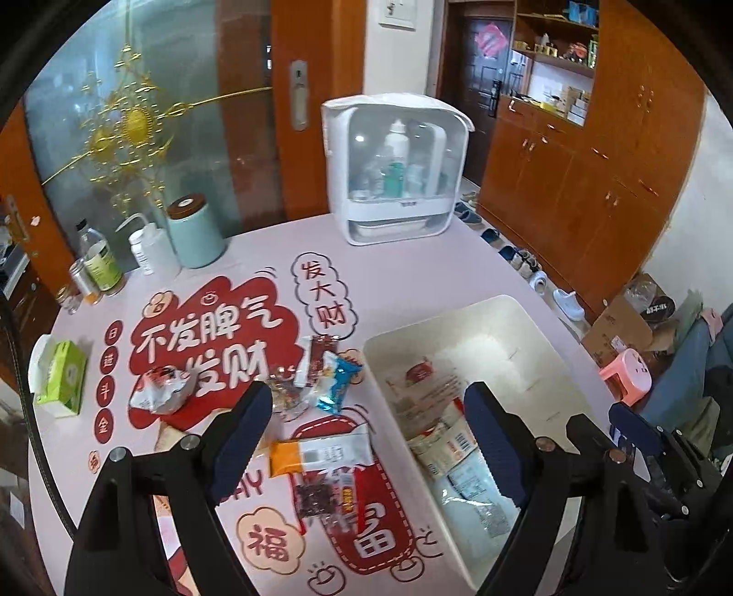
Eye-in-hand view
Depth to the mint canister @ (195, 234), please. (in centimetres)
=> 47.1
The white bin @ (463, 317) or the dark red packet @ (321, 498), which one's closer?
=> dark red packet
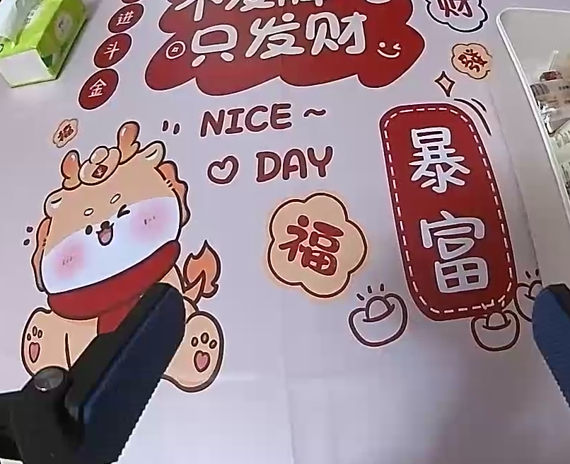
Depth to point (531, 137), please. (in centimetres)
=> 29.5
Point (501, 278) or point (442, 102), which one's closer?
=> point (501, 278)
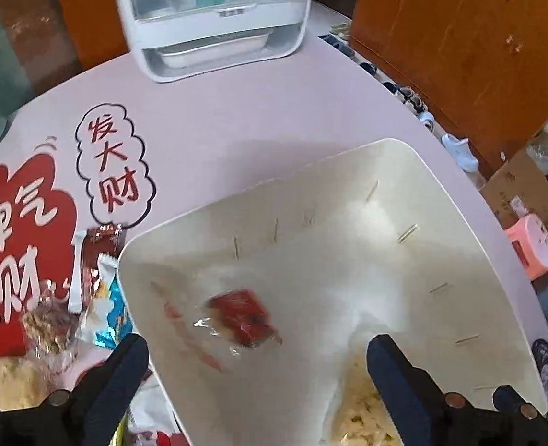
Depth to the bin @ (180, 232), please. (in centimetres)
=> 18.6
